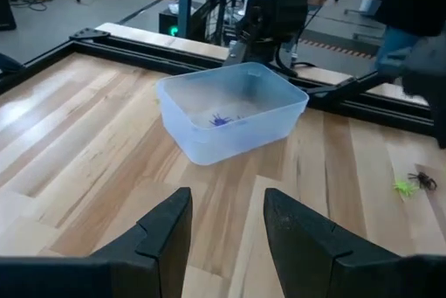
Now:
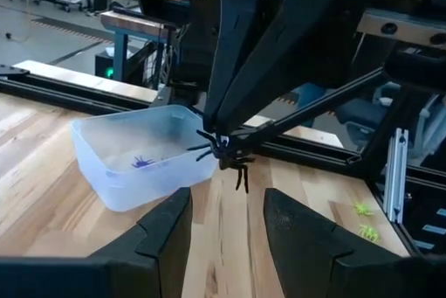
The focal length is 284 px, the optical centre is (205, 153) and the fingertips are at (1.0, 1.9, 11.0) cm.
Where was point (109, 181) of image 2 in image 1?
[195, 136]
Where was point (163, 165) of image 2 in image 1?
[242, 123]
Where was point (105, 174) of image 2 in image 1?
[191, 129]
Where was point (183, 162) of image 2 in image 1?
[261, 121]
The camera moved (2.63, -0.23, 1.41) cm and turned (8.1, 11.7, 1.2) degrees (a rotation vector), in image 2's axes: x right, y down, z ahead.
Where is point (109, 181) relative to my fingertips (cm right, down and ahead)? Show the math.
Match in image 1: (195, 136)
Lens distortion: small
With the camera's turn undone = (195, 136) rotated by (-8.1, -11.7, -1.2) degrees = (136, 177)
Disparity in x = 136 − 109 = 27 px
Pixels from centre = 136 − 205 = -69 px
Depth = (focal length × move right − pixels from centre × move ahead) / disparity = (284 × 2.63 − (-69) × 1.41) / 27 = (746.92 − (-97.29)) / 27 = 844.21 / 27 = 31.3 cm
Right of the camera = (x − centre x) × depth / focal length = (109 − 205) × 31.3 / 284 = -10.6 cm
Down from the camera = (y − centre y) × depth / focal length = (181 − 153) × 31.3 / 284 = 3.1 cm
Offset = (right, down, depth) − fingertips = (-10.6, 3.1, 31.3) − (1.0, 1.9, 11.0) = (-11.6, 1.2, 20.3) cm
Between the fingers? no
